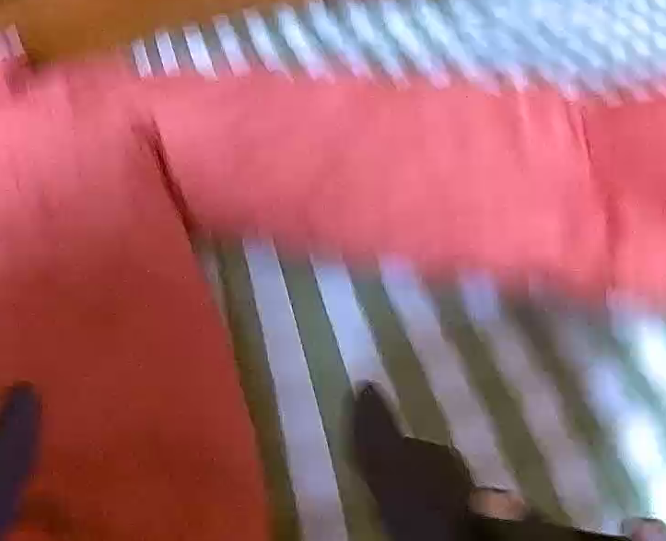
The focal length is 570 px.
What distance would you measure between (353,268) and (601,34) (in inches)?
13.21

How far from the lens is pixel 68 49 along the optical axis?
55.5 centimetres

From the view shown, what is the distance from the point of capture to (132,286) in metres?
0.253

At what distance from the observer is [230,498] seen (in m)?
0.184

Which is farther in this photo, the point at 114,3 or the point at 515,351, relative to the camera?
the point at 114,3

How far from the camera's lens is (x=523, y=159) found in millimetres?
274

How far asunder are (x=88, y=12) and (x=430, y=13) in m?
0.361

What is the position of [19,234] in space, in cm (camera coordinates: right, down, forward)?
(-17.3, -2.0, 28.4)

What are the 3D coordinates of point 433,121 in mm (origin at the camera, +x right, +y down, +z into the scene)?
(56, -78, 297)

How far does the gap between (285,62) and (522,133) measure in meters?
0.248

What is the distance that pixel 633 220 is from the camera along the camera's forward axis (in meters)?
0.244

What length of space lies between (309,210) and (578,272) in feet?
0.455

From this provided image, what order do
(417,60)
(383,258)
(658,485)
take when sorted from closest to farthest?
(658,485) → (383,258) → (417,60)

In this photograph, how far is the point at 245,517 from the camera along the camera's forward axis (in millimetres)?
179

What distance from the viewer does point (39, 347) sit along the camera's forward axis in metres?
0.232

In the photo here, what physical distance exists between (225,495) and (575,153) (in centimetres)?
22.5

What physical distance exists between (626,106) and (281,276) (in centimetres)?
20.5

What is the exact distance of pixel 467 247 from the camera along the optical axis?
0.269m

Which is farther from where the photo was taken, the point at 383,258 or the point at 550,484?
the point at 383,258

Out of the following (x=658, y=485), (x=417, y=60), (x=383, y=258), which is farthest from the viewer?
(x=417, y=60)

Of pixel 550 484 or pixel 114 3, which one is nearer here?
pixel 550 484

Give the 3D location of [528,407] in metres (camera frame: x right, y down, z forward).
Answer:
(0.081, 0.054, 0.219)

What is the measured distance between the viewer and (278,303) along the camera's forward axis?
10.66 inches
